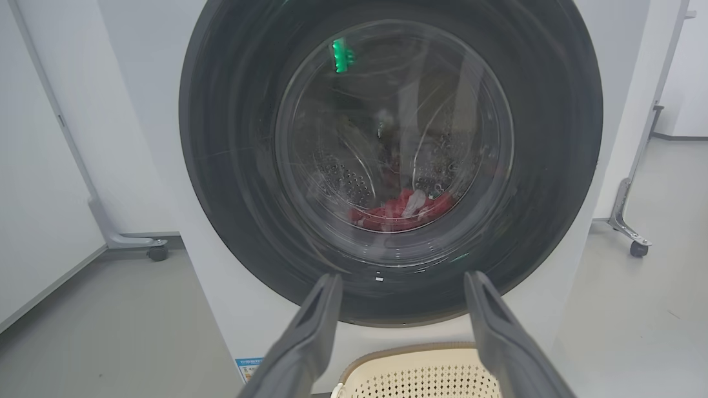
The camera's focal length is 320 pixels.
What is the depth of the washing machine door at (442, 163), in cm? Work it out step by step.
Actual size: about 44.2 cm
Endpoints: (186, 163), (596, 163)
Size in the image = 596 - 186 = 410 px
Depth = focal length * actual size / size in the image = 320 * 44.2 / 410 = 34.5 cm
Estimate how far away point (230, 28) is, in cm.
28.3
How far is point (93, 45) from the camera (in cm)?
70.6
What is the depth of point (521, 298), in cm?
49.0
